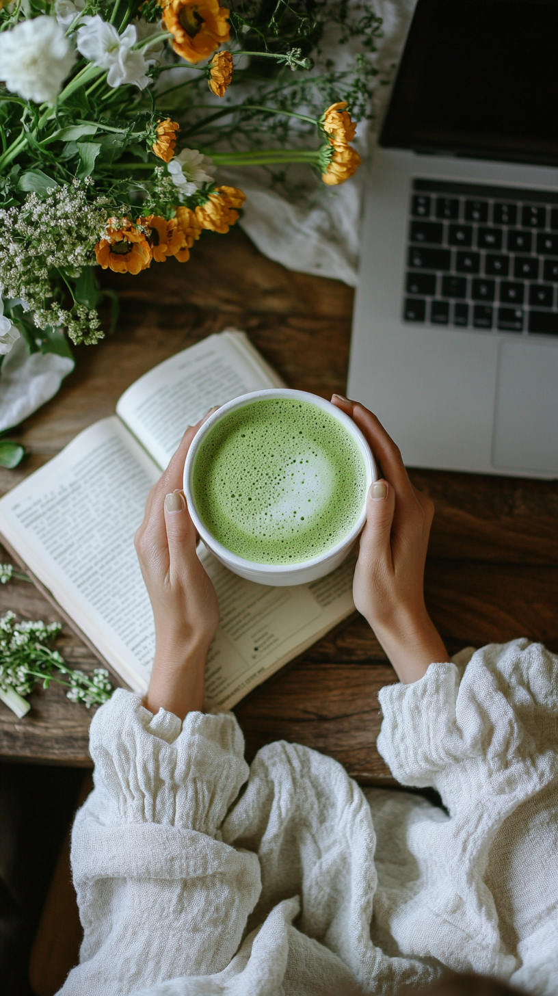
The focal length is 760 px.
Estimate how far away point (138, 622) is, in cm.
53.3
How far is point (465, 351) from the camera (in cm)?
56.2
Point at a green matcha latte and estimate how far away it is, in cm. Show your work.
Location: (279, 482)
Endpoints: (191, 480), (365, 482)
Size in the image = √((365 - 191)² + (482 - 480)²) = 174 px
True size ≈ 10.2 cm
Distance from the camera = focal length · true size / size in the image = 760 · 10.2 / 174 = 44.6 cm
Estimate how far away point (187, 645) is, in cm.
49.5
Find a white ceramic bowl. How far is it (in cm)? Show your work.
Location: (280, 569)
Endpoints: (276, 388), (284, 585)
Size in the image = √((284 - 276)² + (585 - 388)²) = 197 px
True size ≈ 11.1 cm
Distance from the camera = focal length · true size / size in the image = 760 · 11.1 / 197 = 42.8 cm
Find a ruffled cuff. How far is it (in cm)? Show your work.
Location: (165, 766)
Endpoints: (89, 748), (243, 782)
Size in the image = √((243 - 89)² + (782 - 748)²) = 158 px
True size ≈ 9.8 cm
Distance from the camera = focal length · true size / size in the image = 760 · 9.8 / 158 = 47.1 cm
